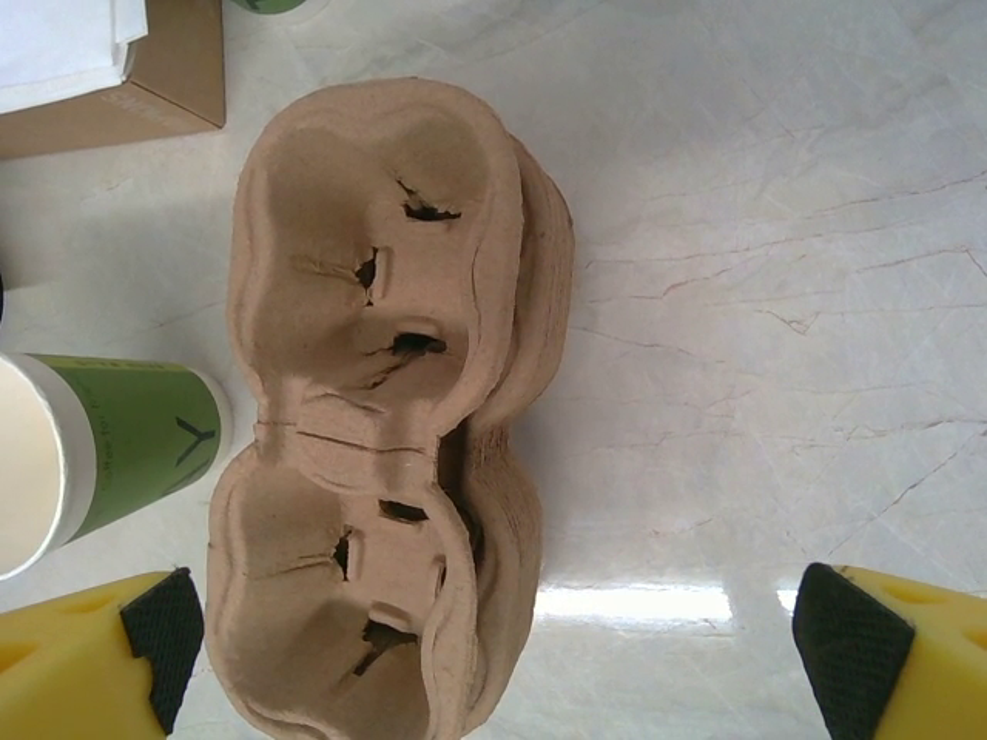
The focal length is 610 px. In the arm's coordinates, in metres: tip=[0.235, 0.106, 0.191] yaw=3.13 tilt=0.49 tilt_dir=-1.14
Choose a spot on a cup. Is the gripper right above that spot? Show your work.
Cup: at (104, 438)
Spot straight below the gripper: (587, 442)
Gap right in the image ≈ -0.167 m
Gap up in the image ≈ 0.011 m
Image right, in the arm's axes = (cos(yaw), sin(yaw)) = (cos(3.13), sin(3.13)) = (-1.000, 0.012)
Image up, in the arm's axes = (-sin(yaw), cos(yaw)) = (-0.012, -1.000)
Move = gap right × image right + gap up × image up = -0.167 × (-1.000, 0.012) + 0.011 × (-0.012, -1.000) = (0.167, -0.013) m
New position = tip + move = (0.235, 0.106) + (0.167, -0.013) = (0.402, 0.093) m
Distance to move = √(0.167² + (-0.013)²) = 0.168 m
Lined up (within 0.02 m)? 0.168 ≥ 0.02, so no
